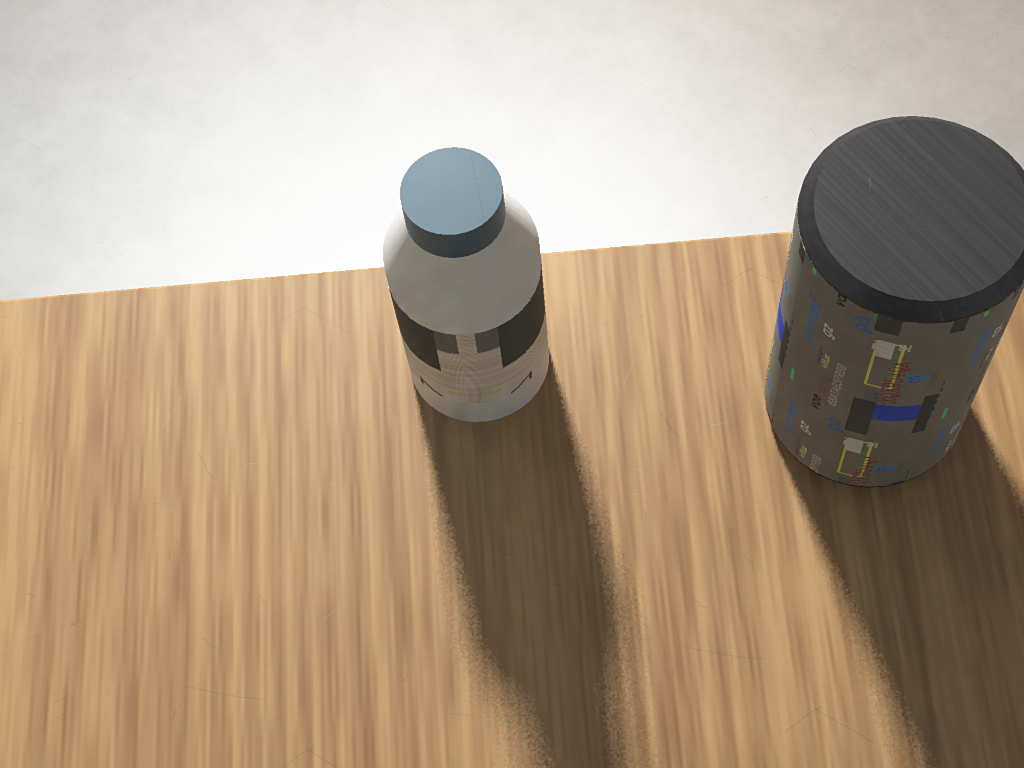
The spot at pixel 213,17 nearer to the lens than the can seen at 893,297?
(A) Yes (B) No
B
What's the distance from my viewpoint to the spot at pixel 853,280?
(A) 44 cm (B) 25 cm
A
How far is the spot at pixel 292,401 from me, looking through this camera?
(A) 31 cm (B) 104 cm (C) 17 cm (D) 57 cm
D
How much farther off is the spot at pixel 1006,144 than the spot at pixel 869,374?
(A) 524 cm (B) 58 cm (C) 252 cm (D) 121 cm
D
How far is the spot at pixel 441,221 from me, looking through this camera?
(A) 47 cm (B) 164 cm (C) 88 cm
A
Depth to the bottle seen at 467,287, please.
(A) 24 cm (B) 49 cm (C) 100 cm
B
